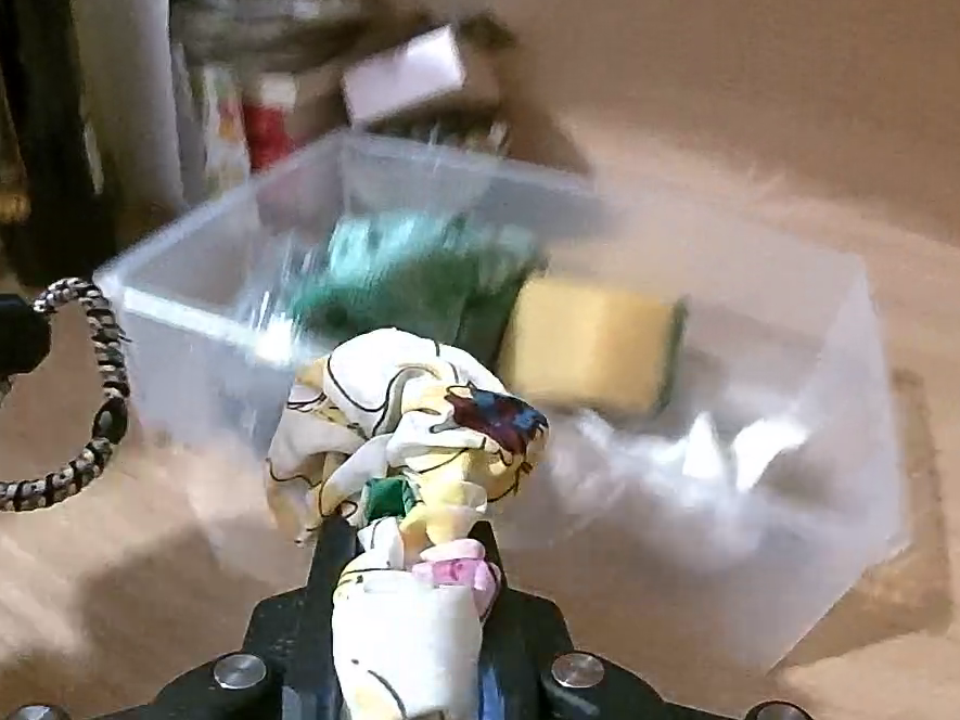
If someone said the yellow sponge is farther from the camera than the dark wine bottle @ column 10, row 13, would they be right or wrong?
wrong
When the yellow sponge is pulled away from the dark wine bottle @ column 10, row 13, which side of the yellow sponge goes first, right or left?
right
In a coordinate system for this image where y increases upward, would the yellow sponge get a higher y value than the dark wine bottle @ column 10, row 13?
no
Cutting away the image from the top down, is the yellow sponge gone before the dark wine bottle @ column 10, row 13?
no
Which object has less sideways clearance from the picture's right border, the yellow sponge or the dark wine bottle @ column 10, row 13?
the yellow sponge
